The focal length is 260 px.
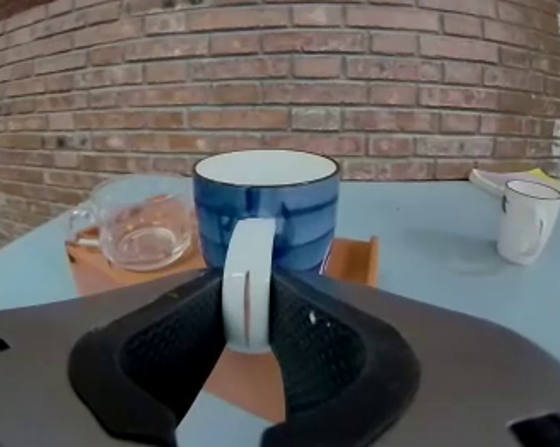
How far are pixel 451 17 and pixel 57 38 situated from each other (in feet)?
3.425

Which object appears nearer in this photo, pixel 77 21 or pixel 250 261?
pixel 250 261

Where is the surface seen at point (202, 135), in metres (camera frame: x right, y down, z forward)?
(-0.181, -0.200, 0.560)

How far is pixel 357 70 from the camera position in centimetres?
48.5

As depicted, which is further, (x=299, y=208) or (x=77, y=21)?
(x=77, y=21)

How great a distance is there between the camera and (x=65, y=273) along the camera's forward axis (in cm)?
25.8

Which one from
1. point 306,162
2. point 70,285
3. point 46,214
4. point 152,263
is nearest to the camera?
point 306,162

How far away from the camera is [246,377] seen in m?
0.149

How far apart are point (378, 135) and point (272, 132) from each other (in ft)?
0.791

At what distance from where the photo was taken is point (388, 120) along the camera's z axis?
1.746ft

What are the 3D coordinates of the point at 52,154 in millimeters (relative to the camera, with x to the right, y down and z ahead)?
(-691, -166, 593)

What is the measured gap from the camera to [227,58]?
18.80 inches

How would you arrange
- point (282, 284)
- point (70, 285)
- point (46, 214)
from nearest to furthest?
1. point (282, 284)
2. point (70, 285)
3. point (46, 214)

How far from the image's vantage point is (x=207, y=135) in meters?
0.559

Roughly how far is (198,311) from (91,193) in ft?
2.501

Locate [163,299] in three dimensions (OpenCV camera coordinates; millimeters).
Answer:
(-38, 27, 84)

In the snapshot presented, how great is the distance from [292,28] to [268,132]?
240 mm

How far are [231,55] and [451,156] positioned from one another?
574 mm

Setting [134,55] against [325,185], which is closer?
[325,185]

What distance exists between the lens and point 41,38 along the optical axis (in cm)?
42.8

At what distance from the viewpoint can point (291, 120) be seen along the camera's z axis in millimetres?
539

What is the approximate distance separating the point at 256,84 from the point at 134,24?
35.1 centimetres

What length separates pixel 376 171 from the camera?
58.6cm
